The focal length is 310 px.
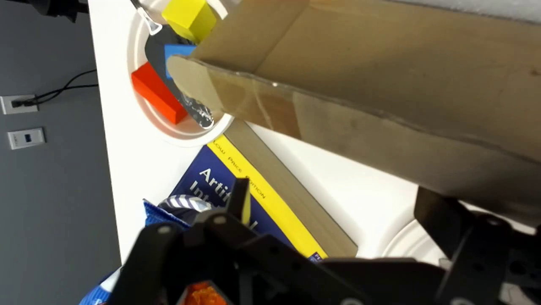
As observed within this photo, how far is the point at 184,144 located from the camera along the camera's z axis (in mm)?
311

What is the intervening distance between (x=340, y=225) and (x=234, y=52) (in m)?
0.20

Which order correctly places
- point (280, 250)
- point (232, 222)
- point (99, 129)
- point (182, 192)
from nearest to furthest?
1. point (280, 250)
2. point (232, 222)
3. point (182, 192)
4. point (99, 129)

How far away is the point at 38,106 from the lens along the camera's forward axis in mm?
1268

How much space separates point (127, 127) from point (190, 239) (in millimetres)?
386

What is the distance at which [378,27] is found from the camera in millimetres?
199

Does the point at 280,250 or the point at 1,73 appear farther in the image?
the point at 1,73

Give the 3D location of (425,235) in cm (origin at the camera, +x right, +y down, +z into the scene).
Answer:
(12.9, 6.9, 26.3)

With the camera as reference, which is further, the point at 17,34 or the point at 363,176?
the point at 17,34

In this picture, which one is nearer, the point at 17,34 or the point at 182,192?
the point at 182,192

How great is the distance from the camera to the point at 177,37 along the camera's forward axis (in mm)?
294

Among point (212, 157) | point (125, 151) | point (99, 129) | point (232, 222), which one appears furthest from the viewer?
point (99, 129)

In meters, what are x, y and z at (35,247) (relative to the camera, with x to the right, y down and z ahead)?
(-0.977, 0.386, 1.276)

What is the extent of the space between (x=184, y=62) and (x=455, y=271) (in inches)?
6.35

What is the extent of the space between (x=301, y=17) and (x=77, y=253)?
1.62 metres

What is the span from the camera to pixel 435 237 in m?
0.14

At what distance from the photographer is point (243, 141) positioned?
313 mm

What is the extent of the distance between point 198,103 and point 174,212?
0.11m

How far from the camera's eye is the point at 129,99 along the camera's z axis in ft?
1.41

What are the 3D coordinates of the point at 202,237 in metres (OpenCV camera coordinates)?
(-0.026, 0.030, 0.112)

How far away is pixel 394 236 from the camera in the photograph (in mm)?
285

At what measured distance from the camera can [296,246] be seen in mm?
294

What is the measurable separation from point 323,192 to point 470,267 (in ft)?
0.76
